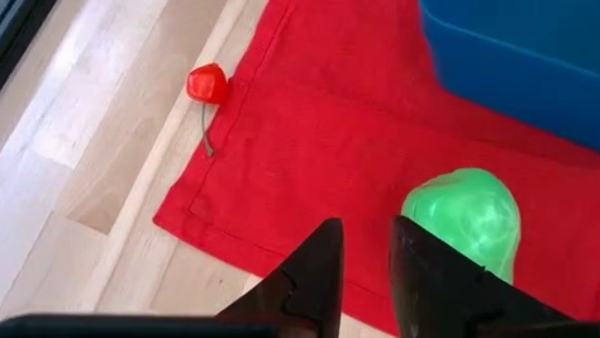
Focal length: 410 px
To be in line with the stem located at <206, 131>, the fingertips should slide 7.8 centimetres to the left.
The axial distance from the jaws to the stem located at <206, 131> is 14.2 centimetres.
